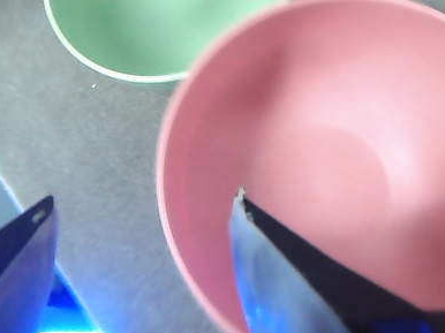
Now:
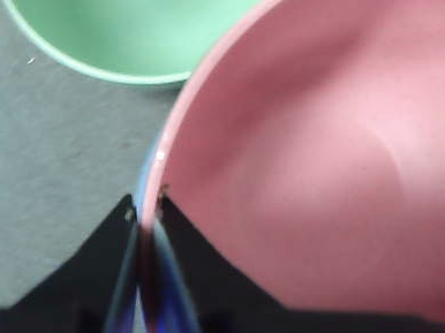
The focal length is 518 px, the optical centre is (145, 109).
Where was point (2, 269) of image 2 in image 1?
[88, 258]
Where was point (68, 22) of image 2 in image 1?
[114, 46]
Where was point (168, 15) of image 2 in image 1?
[199, 29]
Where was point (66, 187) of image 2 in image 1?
[132, 184]
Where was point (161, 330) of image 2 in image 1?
on the gripper
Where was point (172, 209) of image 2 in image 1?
on the gripper
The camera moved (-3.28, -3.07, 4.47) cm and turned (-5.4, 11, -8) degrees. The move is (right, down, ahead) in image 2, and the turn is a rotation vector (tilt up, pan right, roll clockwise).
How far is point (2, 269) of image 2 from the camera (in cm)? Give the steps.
Same point in image 1: (88, 258)
Lens distortion: small
Without the rotation = (88, 258) rotated by (5.4, -11, 8) degrees = (-31, 195)
Parallax in y = 195 - 269 = -74 px
Pixels from centre = 195 - 109 = 86 px
Depth = (focal length * move down - pixels from centre * move ahead) / parallax = (518 * (-3.07) - 86 * 4.47) / (-74) = (-1590.26 - 384.42) / (-74) = -1974.68 / (-74) = 26.7 cm
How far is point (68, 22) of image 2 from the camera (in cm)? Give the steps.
Same point in image 1: (114, 46)
Lens distortion: small
Without the rotation = (114, 46) rotated by (5.4, -11, 8) degrees = (24, -18)
Parallax in x = 24 - 68 = -44 px
Pixels from centre = 24 - 145 = -121 px
Depth = (focal length * move right - pixels from centre * move ahead) / parallax = (518 * (-3.28) - (-121) * 4.47) / (-44) = (-1699.04 - (-540.87)) / (-44) = -1158.17 / (-44) = 26.3 cm
